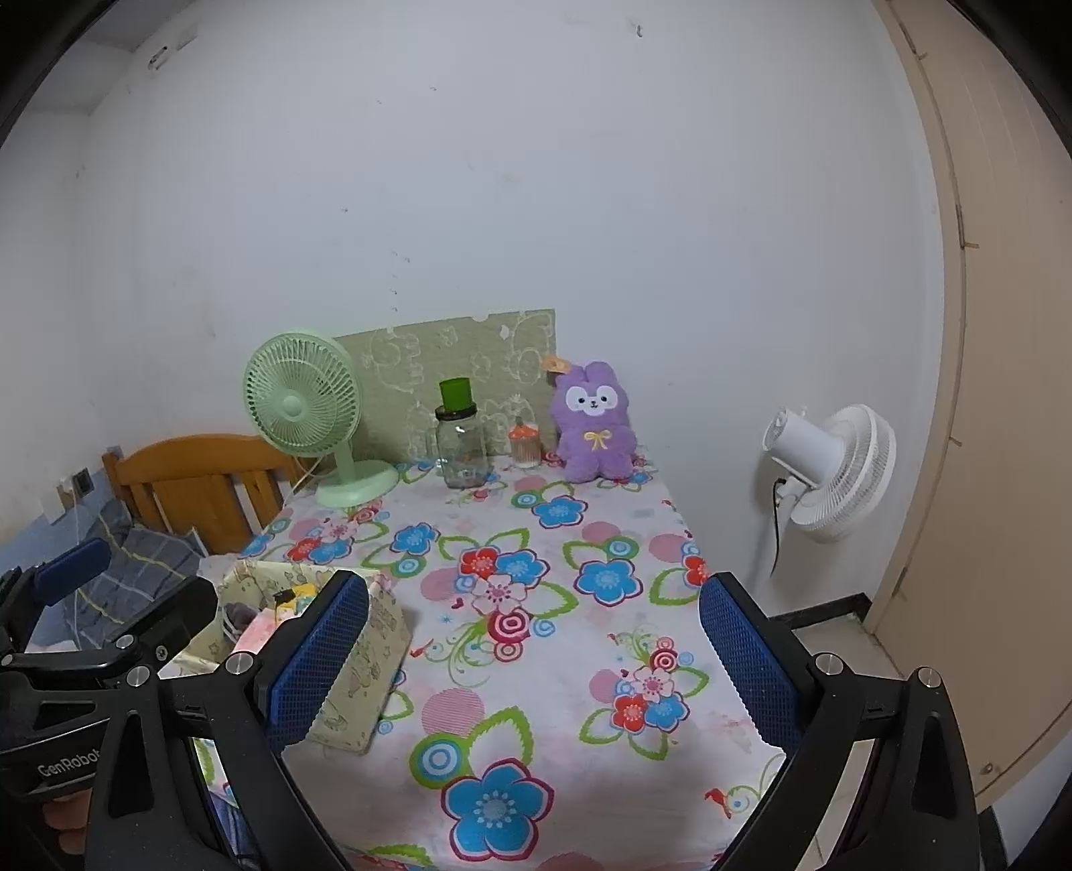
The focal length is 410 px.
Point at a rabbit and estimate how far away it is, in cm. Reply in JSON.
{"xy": [595, 424], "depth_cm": 68.7}
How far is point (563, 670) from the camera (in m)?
0.354
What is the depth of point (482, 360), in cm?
77.1
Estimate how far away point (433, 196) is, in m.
0.639
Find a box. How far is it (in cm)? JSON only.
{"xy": [362, 670], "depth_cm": 28.9}
